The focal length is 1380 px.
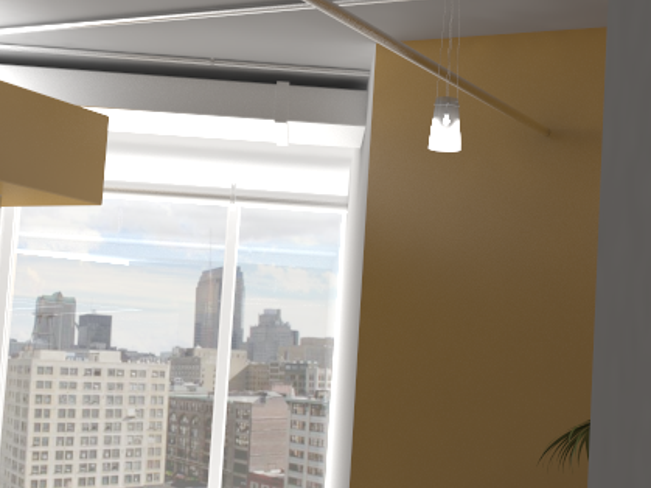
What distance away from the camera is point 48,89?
11.2 metres

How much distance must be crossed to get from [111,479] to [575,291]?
9.99 metres

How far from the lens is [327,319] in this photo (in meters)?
17.9

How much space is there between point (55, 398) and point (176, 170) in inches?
137

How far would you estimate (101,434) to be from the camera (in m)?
17.7

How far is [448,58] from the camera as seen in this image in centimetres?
976

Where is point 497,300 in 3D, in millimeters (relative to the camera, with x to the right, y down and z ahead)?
(1176, 387, 9340)

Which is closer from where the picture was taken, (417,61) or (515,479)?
(417,61)

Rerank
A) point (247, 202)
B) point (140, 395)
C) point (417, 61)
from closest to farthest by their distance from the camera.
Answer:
1. point (417, 61)
2. point (247, 202)
3. point (140, 395)

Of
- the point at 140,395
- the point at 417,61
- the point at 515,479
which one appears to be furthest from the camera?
the point at 140,395

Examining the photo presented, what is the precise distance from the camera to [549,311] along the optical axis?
9.16m

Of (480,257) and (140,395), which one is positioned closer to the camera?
(480,257)

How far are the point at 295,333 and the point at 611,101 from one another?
53.2 feet

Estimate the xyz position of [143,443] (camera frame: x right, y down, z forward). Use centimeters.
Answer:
(-231, 254, 1770)

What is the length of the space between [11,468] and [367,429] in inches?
360

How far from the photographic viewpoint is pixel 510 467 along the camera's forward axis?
30.0ft

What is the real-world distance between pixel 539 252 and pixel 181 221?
9.40 meters

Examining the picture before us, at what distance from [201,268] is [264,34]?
8.19 m

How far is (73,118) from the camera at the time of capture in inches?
412

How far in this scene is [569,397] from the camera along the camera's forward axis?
9013 mm

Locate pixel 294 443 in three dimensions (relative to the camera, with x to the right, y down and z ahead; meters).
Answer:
(-0.39, 2.56, 17.73)

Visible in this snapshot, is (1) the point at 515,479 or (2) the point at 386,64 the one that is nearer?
(1) the point at 515,479

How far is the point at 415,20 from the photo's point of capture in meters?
9.40
